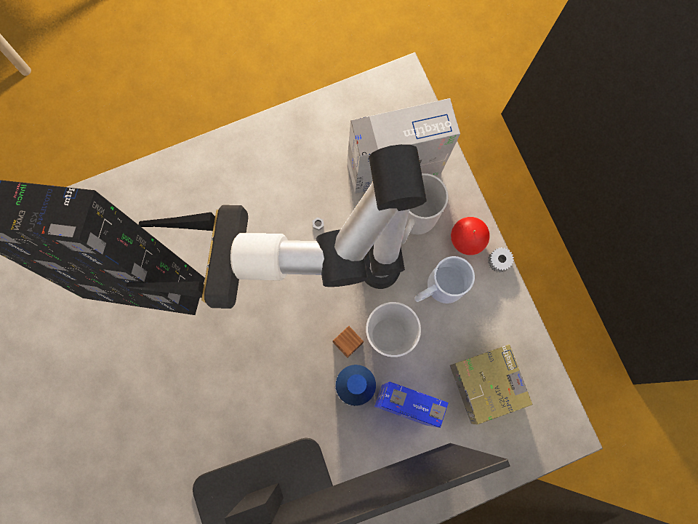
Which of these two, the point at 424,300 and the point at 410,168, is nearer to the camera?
the point at 410,168

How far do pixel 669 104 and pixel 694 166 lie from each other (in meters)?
0.116

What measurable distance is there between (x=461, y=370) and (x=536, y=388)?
0.502ft

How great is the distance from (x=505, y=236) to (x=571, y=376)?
1.321 ft

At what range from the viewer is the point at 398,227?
3.005 feet

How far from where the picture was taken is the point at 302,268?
0.855 m

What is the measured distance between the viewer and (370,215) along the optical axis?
79.0 cm

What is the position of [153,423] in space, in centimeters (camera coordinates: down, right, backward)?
(26.9, -32.8, -124.8)

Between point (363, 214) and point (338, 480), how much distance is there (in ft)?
1.992

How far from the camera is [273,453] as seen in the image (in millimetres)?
1235

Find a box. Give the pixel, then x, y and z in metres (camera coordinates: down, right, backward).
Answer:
(411,405), at (0.211, 0.093, -1.103)

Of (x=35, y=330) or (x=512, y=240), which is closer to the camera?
(x=35, y=330)

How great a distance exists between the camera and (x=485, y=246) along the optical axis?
127.9 centimetres

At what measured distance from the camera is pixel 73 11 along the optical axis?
208.2cm

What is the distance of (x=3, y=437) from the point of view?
1.236 meters

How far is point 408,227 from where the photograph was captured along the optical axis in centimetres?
122.6

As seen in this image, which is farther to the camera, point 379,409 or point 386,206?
point 379,409

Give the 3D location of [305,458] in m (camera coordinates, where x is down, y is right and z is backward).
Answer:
(0.324, -0.072, -1.234)
